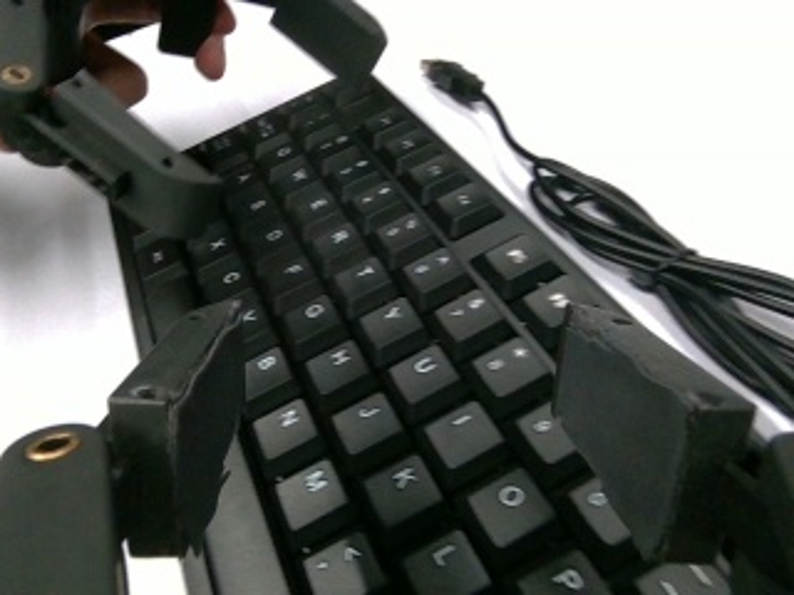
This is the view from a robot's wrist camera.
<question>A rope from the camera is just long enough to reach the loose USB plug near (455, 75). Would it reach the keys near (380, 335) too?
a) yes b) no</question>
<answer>a</answer>
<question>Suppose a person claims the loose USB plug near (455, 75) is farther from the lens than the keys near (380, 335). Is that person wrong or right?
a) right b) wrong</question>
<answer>a</answer>
